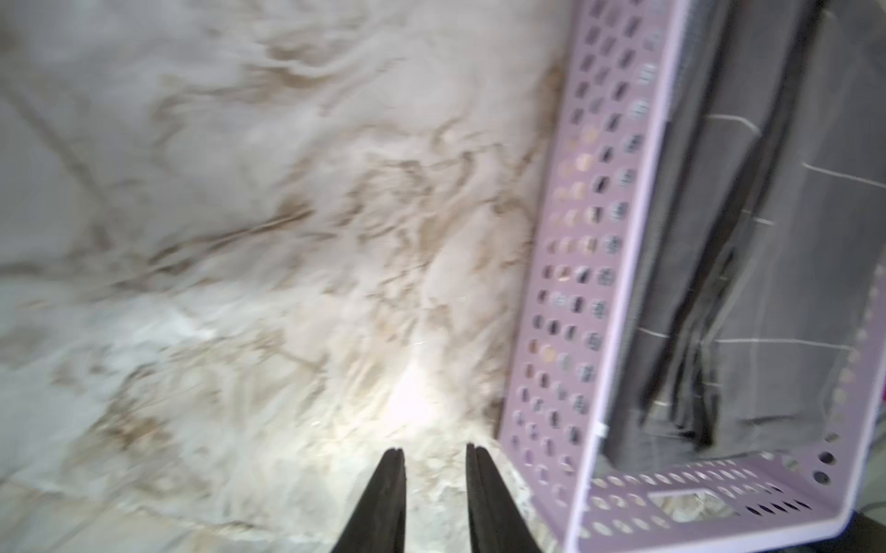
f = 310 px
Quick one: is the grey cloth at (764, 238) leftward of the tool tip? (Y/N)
N

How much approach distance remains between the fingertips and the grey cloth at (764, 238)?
About 3.7 in

